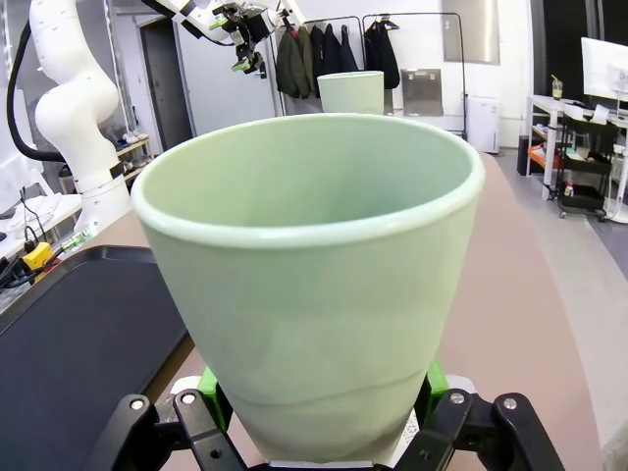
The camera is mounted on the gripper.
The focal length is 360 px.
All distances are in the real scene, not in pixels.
pixel (454, 122) to pixel (527, 143) straight line = 3.4 feet
range pixel (149, 65) to pixel (163, 388) = 17.3 feet
pixel (385, 69) to pixel (74, 359) straight line = 11.6 feet
pixel (163, 388) z distance from camera = 0.7 feet
